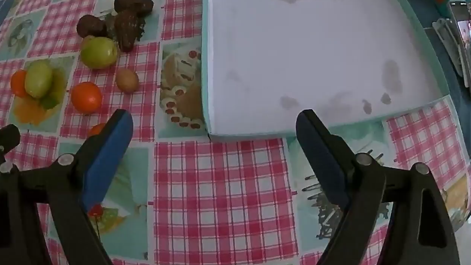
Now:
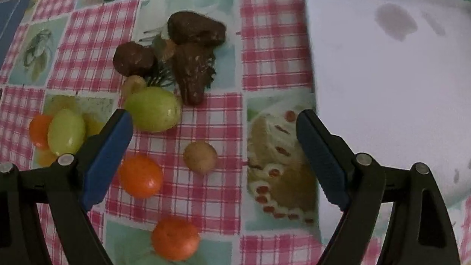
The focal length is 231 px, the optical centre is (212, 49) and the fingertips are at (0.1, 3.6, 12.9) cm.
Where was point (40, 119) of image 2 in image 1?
[19, 73]
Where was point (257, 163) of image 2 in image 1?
[167, 86]
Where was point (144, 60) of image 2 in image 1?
[97, 25]
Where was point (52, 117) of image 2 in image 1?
[28, 70]
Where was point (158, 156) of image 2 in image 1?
[101, 87]
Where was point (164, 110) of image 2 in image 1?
[106, 50]
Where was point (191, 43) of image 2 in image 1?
[126, 9]
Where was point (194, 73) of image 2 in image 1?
[127, 27]
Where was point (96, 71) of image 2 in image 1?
[65, 41]
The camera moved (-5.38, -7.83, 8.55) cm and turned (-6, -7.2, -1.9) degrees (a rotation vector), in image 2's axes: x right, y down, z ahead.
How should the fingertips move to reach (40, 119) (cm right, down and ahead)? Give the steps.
Same point in image 1: (19, 73)
Lens distortion: too large to triangulate
Estimated depth: about 18.8 cm
Right of the camera: about -18.5 cm
Down from the camera: about 7.4 cm
Offset = (right, down, depth) - fingertips = (-18.5, 7.4, 18.8) - (0.1, 3.6, 12.9) = (-18.6, 3.8, 5.9) cm
Would closing now pinch that exact spot? no
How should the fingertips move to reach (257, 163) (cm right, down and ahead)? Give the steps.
Same point in image 1: (167, 86)
Lens distortion: too large to triangulate
Estimated depth: about 16.5 cm
Right of the camera: about 3.5 cm
Down from the camera: about 9.0 cm
Offset = (right, down, depth) - fingertips = (3.5, 9.0, 16.5) - (0.1, 3.6, 12.9) = (3.4, 5.4, 3.6) cm
Would closing now pinch that exact spot? no
